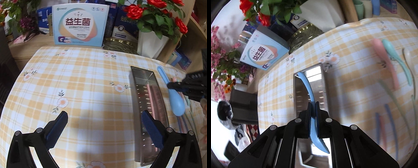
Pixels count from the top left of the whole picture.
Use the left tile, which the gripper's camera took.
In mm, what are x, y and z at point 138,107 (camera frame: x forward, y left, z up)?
(198, -82, -56)

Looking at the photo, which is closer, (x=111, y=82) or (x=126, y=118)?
(x=126, y=118)

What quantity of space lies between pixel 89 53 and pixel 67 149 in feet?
1.141

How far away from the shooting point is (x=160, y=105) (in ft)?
0.726

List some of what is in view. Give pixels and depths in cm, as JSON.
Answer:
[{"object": "blue-and-white box", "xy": [81, 25], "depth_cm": 36.3}, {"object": "blue spoon", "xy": [174, 98], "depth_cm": 16.7}, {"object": "long steel tray", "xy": [135, 90], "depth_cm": 22.8}, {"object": "pink chopstick", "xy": [150, 95], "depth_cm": 27.1}]

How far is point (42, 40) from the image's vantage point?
46.3 cm

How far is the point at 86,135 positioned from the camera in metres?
0.172

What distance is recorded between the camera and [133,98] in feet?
0.787

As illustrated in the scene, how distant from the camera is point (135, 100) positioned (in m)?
0.220

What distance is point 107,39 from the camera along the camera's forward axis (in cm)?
54.4

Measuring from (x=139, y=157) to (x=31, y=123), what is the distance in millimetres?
256

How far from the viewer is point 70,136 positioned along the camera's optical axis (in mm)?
164

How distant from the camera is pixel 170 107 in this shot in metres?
0.259

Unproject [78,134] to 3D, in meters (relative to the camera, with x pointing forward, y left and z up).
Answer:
(0.170, 0.054, -0.110)

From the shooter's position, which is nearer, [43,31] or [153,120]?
[153,120]

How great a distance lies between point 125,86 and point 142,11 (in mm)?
294

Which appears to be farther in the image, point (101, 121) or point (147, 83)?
point (147, 83)

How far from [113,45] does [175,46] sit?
1.168ft
